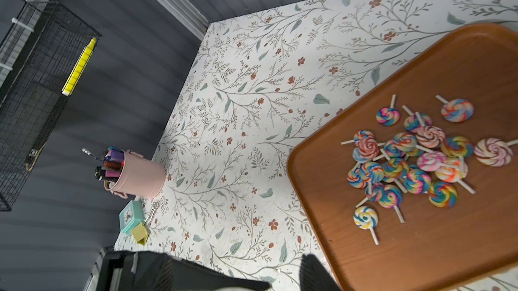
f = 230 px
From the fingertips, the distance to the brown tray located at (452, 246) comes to 27 centimeters.
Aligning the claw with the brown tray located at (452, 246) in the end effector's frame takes 22 centimeters right and 11 centimeters down.
